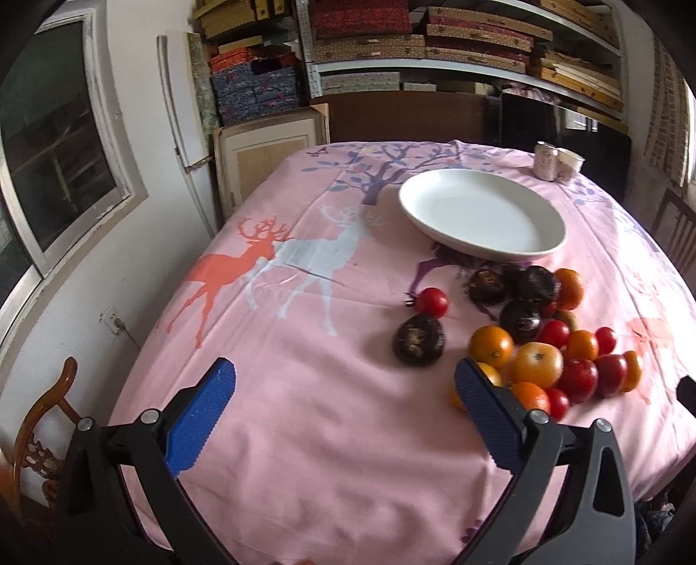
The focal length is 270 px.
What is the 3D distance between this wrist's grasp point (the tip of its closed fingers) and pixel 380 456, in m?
0.084

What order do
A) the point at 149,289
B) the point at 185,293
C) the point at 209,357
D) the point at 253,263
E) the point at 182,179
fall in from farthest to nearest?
1. the point at 182,179
2. the point at 149,289
3. the point at 253,263
4. the point at 185,293
5. the point at 209,357

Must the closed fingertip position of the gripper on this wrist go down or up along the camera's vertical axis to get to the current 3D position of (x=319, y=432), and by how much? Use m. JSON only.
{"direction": "down", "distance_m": 0.068}

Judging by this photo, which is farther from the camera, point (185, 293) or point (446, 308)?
point (185, 293)

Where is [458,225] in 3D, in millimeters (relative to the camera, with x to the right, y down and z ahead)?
(158, -84, 340)

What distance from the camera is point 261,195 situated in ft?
1.548

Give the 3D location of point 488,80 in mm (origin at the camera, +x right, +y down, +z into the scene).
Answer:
(753, -1081, 933)

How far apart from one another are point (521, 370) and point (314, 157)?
657 mm

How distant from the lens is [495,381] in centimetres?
15.3

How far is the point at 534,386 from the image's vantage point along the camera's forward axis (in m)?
0.136

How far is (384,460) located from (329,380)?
0.077m

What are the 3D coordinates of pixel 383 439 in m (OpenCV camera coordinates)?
(0.027, 0.105, 0.161)

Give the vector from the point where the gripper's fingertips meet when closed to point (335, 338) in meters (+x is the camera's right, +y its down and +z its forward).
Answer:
(-0.007, 0.011, 0.101)

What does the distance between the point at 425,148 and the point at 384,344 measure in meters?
0.600

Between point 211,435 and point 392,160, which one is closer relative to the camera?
point 211,435

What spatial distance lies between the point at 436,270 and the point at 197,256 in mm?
1400

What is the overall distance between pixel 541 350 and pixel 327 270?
0.231 meters

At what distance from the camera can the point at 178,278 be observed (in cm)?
118.1

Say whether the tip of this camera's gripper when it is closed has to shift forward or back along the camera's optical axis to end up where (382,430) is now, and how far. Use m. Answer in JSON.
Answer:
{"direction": "forward", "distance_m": 0.036}

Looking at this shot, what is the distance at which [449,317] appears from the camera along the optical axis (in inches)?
9.34

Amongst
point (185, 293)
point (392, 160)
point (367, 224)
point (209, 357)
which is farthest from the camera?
point (392, 160)

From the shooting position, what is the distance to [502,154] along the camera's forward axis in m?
0.594

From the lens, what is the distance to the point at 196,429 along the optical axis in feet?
0.230

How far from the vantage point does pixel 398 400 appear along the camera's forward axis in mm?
183

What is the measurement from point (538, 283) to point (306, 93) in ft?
4.710

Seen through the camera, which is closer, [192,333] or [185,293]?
[192,333]

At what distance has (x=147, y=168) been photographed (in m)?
0.889
